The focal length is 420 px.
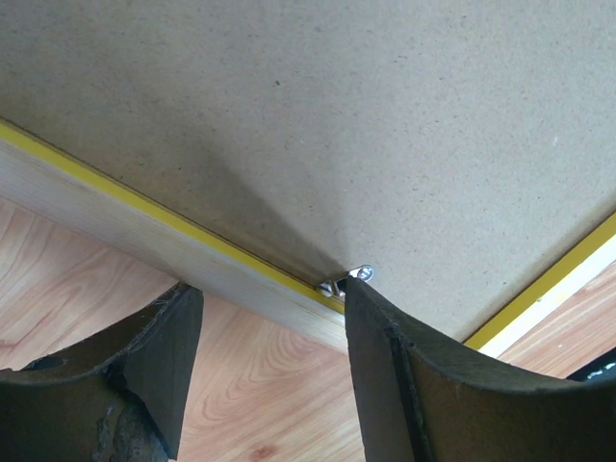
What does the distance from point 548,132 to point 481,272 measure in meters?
0.062

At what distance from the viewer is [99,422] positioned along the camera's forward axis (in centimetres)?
5.9

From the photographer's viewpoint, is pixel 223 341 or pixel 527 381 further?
pixel 223 341

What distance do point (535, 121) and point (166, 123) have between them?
120 mm

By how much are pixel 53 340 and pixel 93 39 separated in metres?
0.106

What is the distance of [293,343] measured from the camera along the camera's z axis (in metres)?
0.181

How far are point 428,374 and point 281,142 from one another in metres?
0.080

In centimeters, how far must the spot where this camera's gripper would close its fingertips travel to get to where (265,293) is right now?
0.6

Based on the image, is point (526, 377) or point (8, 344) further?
point (8, 344)

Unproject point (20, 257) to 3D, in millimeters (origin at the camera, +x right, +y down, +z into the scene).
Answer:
(-91, 8, 123)

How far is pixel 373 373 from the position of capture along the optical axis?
0.106m

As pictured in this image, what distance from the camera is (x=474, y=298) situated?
0.190 m

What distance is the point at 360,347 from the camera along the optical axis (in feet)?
0.396

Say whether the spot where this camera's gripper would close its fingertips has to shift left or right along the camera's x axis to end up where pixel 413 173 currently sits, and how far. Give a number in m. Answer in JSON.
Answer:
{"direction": "right", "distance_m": 0.048}

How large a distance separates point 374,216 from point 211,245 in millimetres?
58

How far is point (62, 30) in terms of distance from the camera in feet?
0.312

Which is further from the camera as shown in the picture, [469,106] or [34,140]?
[469,106]

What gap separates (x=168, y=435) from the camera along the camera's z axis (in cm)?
9.8

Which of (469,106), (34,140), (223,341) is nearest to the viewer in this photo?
(34,140)

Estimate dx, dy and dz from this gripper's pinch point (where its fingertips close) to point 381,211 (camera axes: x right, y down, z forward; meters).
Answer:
(0.039, -0.026, 0.001)

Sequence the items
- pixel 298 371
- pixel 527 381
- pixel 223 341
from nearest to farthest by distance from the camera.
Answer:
pixel 527 381 < pixel 223 341 < pixel 298 371

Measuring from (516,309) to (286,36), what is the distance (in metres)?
0.160

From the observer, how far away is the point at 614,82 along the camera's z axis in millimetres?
145

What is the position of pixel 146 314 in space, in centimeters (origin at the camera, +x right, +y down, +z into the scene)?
(-4.0, 2.1, 10.1)

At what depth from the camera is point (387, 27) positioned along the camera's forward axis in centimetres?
11.6

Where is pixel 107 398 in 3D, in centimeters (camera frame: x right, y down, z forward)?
(-3.1, 2.6, 6.1)

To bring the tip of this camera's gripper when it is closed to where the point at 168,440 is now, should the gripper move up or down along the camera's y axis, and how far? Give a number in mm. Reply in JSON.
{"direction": "down", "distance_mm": 32}
